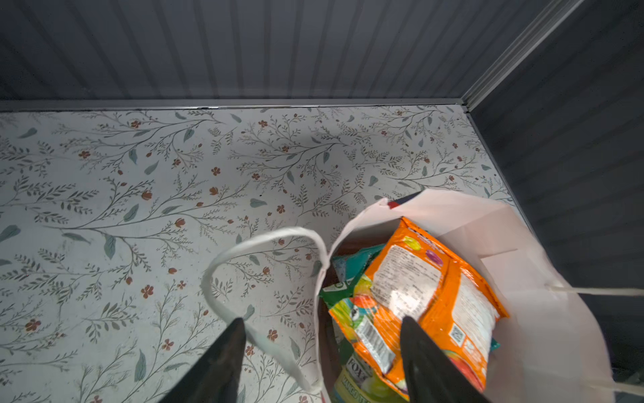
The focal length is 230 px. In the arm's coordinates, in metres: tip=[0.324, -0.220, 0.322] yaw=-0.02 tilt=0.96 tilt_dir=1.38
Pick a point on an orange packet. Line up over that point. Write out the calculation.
Orange packet: at (417, 281)
Where the gripper would land: (276, 325)
Error right in the image ≈ 0.103 m
Error up in the image ≈ 0.031 m
Image right, in the arm's axes = (cos(yaw), sin(yaw)) = (cos(-0.02), sin(-0.02)) = (1.000, -0.020)
Image up, in the arm's axes = (-sin(yaw), cos(yaw)) = (0.020, 1.000)
Move = error right · image right + error up · image up = 0.103 · (1.000, -0.020) + 0.031 · (0.020, 1.000) = (0.104, 0.029) m
Target = tip + move = (0.324, -0.220) + (0.104, 0.029) = (0.428, -0.191) m
Distance to move = √(0.104² + 0.029²) = 0.108 m
Already lined up (within 0.02 m)? 0.108 ≥ 0.02, so no
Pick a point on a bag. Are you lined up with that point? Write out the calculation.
Bag: at (551, 363)
Where the gripper would land: (276, 325)
Error right in the image ≈ 0.204 m
Error up in the image ≈ -0.026 m
Image right, in the arm's axes = (cos(yaw), sin(yaw)) = (cos(-0.02), sin(-0.02)) = (1.000, -0.020)
Image up, in the arm's axes = (-sin(yaw), cos(yaw)) = (0.020, 1.000)
Move = error right · image right + error up · image up = 0.204 · (1.000, -0.020) + (-0.026) · (0.020, 1.000) = (0.203, -0.030) m
Target = tip + move = (0.324, -0.220) + (0.203, -0.030) = (0.527, -0.250) m
Distance to move = √(0.203² + (-0.030)²) = 0.205 m
Lined up (within 0.02 m)? 0.205 ≥ 0.02, so no
